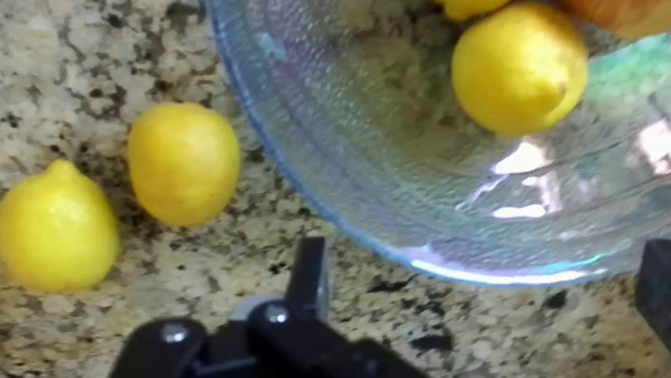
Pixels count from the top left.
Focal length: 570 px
Taking depth into account, the surface at (x=575, y=84) and the surface at (x=288, y=92) are 12.7 centimetres apart.
Taking depth into account, the surface at (x=56, y=33) and the surface at (x=449, y=119) are 20.9 centimetres apart.
A straight line from the surface at (x=542, y=370) to the surface at (x=382, y=34) would be 29.6 centimetres long.
From the look of it, the surface at (x=449, y=119) is 33.1 centimetres from the camera.
In the comparison between the surface at (x=56, y=33) and the surface at (x=575, y=84), the closer to the camera is the surface at (x=575, y=84).
Of the surface at (x=288, y=92) and the surface at (x=542, y=370), the one nearer the lens is the surface at (x=288, y=92).
From the look of it, the surface at (x=382, y=34) is 30.6 centimetres from the camera.
The z-distance from the camera to the surface at (x=352, y=29) is 30.4 centimetres.
